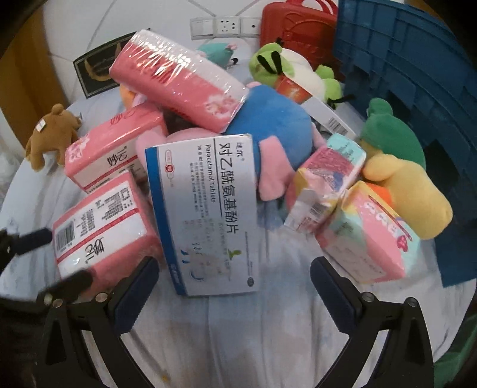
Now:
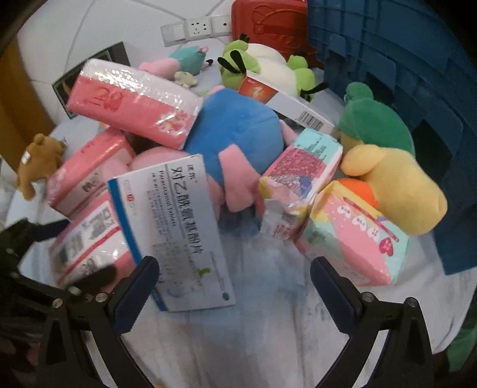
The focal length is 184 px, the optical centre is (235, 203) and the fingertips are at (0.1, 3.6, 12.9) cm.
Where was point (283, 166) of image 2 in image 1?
[319, 161]
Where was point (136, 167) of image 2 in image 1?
[178, 140]
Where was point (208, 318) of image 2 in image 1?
[228, 304]
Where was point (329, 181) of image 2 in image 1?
[355, 181]
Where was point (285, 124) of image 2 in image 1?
[315, 127]
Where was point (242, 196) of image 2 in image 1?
[275, 186]
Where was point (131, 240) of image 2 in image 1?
[161, 214]
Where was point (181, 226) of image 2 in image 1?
[220, 203]
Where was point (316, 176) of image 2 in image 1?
[346, 174]
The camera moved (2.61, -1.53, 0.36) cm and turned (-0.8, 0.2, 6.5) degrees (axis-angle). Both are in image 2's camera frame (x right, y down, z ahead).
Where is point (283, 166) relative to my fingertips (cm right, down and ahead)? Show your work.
Match in image 1: (319, 161)
Lens distortion: too large to triangulate
Depth by eye ≈ 12.7 cm
Right of the camera ≈ 3.5 cm
Down from the camera ≈ -2.7 cm
Offset = (right, down, depth) − fingertips = (3.5, -2.7, 12.7) − (0.1, 3.6, 12.9) = (3.4, -6.3, -0.2) cm
If I closed now, would that point be between the fingertips? no
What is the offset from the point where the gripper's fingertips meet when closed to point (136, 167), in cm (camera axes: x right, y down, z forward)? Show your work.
Match in image 1: (178, 140)
Lens distortion: too large to triangulate
Depth by eye ≈ 13.6 cm
Right of the camera ≈ -8.3 cm
Down from the camera ≈ -3.0 cm
Offset = (right, down, depth) − fingertips = (-8.3, -3.0, 13.6) − (0.1, 3.6, 12.9) = (-8.4, -6.6, 0.7) cm
If I closed now, would that point be between the fingertips? no
